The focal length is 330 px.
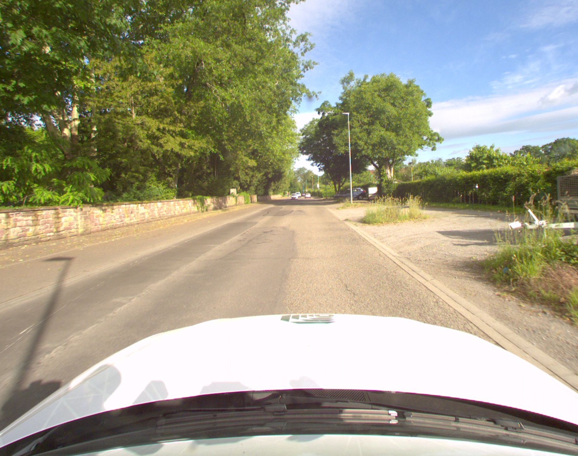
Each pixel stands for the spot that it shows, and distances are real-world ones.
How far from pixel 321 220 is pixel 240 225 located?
14.5 feet

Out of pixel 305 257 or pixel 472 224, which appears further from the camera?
pixel 472 224

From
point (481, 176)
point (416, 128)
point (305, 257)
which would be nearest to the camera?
point (305, 257)

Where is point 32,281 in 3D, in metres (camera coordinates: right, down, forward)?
(-4.50, 0.90, 6.11)

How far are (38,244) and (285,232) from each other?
810 cm

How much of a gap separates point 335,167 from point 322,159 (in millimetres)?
6151

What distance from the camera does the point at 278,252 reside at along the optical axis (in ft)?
28.0

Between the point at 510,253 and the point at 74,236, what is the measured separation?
14.1m

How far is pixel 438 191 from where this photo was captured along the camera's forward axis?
24142 mm

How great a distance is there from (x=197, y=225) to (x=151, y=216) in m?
4.88

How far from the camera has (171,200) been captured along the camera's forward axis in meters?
22.1

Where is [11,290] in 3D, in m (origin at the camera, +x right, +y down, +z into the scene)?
(-4.50, 0.97, 5.67)

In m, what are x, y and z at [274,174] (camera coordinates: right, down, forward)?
(-2.83, -10.68, 64.86)

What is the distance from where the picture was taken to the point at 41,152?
1229cm

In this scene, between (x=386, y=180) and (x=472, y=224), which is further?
(x=386, y=180)

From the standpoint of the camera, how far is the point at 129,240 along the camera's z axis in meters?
11.1

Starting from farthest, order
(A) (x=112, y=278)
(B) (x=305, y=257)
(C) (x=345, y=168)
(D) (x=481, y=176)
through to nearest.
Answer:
(C) (x=345, y=168) → (D) (x=481, y=176) → (B) (x=305, y=257) → (A) (x=112, y=278)

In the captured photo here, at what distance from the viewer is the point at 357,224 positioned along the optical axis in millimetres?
14439

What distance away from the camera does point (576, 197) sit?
675cm

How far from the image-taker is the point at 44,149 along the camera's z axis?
40.3 ft

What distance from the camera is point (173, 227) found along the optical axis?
1563 cm

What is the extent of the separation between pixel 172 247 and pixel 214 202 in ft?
76.5

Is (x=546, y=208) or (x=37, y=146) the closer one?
(x=546, y=208)
